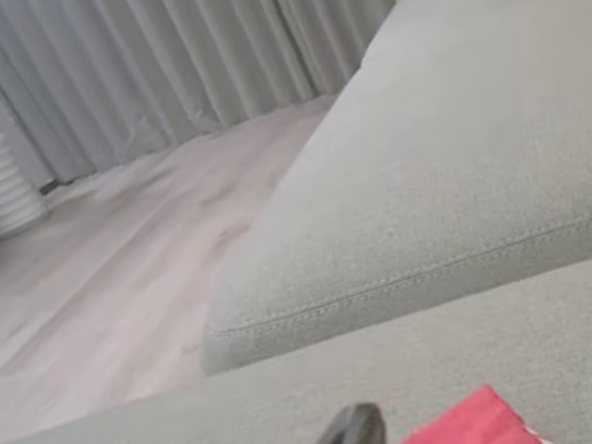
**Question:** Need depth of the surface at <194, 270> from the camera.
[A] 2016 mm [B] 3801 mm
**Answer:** A

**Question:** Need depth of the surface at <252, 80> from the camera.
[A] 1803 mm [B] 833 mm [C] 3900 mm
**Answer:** C

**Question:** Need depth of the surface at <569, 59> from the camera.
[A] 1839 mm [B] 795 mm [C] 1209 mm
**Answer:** B

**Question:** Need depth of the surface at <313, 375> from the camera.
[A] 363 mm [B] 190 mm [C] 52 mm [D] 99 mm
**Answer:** A

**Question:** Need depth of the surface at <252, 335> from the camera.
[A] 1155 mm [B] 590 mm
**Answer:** B

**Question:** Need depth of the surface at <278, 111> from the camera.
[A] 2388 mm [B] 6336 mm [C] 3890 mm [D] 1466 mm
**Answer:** C

